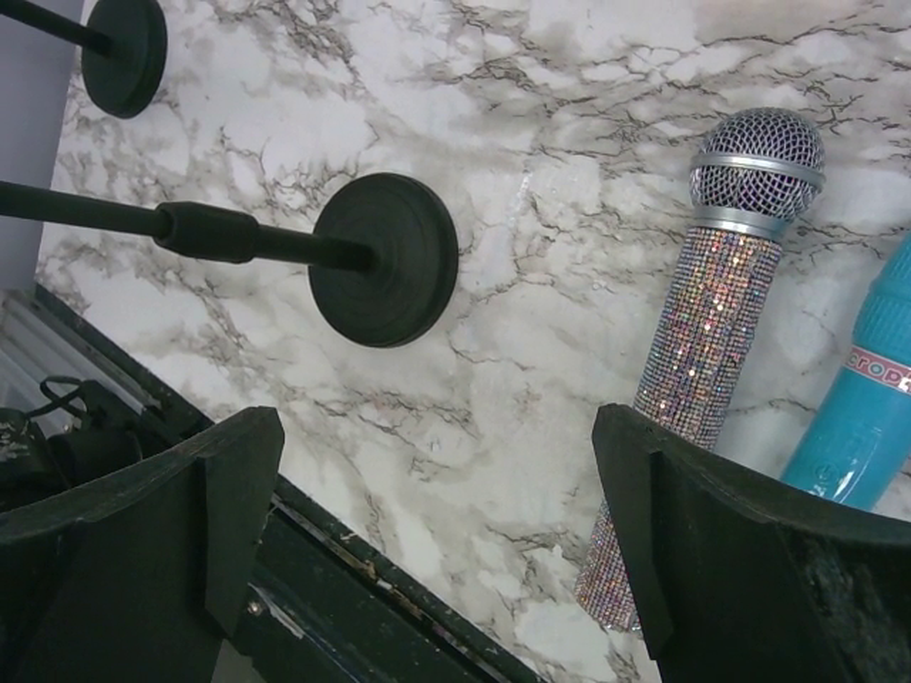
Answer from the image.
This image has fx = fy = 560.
Which direction, left or right in the image, do you nudge the black joint near column 209, row 234 to move it nearer the glitter microphone near column 757, row 164?
Right
Which has fewer pixel columns between it and the image's left edge: the black joint near column 209, row 234 or the glitter microphone near column 757, row 164?
The black joint
